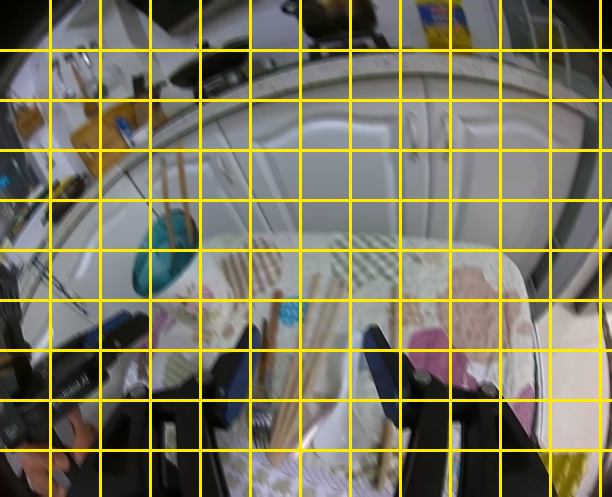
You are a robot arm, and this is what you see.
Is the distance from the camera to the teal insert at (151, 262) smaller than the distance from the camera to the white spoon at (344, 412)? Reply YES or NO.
NO
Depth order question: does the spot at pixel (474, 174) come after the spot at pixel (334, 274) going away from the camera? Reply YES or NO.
YES
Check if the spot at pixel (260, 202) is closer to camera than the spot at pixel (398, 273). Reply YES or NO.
NO
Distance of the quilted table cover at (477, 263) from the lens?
0.255 meters
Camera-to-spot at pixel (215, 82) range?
0.545 meters
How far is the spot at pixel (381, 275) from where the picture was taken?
0.292 meters
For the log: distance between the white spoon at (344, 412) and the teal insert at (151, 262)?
0.315 meters
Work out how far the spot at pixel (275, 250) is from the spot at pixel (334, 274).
0.113 meters
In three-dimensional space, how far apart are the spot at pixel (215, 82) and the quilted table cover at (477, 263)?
0.862 meters
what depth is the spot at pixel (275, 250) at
0.375 meters
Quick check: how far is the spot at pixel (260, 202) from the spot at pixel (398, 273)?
0.447 meters
